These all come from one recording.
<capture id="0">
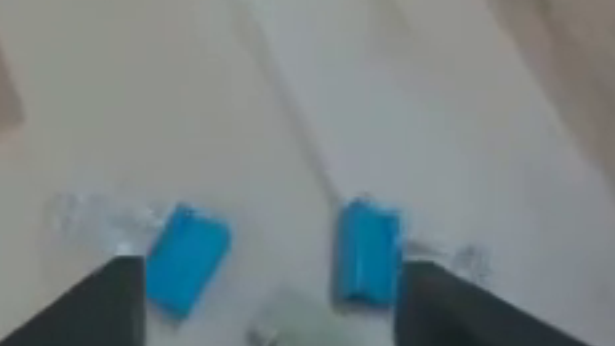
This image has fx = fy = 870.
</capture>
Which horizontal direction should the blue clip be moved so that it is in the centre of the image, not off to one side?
Right
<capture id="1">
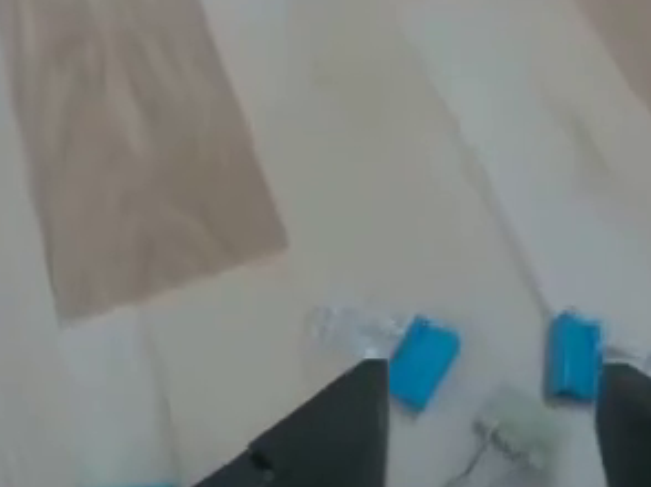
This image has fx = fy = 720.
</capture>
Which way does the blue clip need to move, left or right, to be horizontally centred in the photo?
Left
